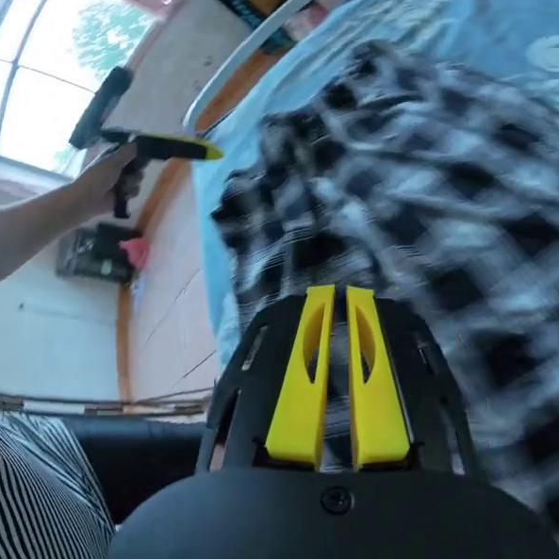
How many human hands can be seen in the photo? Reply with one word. One
What depth does the camera see the pants at column 495, row 252 at in cm? roughly 11.5 cm
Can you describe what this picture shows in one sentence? A black gripper with yellow fingers is over a black and white checked garment on a light blue cloth, while a person's hand holds another black and yellow device near a bright window.
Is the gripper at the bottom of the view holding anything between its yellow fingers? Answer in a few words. No, nothing is held.
Let me know the depth of the surface at column 198, row 486. Answer in cm. roughly 4.6 cm
